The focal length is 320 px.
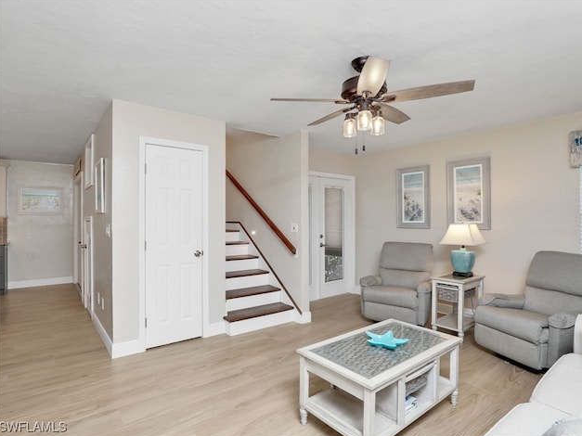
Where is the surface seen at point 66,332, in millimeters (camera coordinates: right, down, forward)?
(-2585, 1319, 3725)

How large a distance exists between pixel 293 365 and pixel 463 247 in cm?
256

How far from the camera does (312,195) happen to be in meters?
5.22

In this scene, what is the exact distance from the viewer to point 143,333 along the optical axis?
10.4 feet

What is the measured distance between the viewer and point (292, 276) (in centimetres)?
421

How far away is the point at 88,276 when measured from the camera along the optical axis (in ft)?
14.1

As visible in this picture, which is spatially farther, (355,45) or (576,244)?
(576,244)

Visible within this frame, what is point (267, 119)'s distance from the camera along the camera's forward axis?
359 centimetres

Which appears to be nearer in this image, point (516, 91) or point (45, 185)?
point (516, 91)

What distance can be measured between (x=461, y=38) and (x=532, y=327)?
2343mm

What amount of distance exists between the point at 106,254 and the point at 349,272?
3.81m

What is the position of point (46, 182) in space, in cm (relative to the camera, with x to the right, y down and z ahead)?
(-470, -69, 623)

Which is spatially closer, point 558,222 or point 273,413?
point 273,413

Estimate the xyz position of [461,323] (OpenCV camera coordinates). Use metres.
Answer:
(1.86, 1.15, 3.50)

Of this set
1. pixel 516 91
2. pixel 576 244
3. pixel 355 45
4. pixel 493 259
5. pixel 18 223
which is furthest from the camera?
pixel 18 223

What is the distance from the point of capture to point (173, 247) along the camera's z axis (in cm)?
339

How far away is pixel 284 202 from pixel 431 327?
2.38 metres

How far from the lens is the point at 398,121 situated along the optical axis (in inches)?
93.0

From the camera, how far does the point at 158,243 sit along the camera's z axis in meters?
3.29

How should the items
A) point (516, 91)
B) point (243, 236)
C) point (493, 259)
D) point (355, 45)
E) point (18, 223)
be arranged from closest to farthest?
point (355, 45), point (516, 91), point (493, 259), point (243, 236), point (18, 223)

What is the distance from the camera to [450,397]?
2.30 m

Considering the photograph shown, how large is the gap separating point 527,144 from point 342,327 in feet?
9.90

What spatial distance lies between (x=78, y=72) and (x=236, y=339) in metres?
2.83
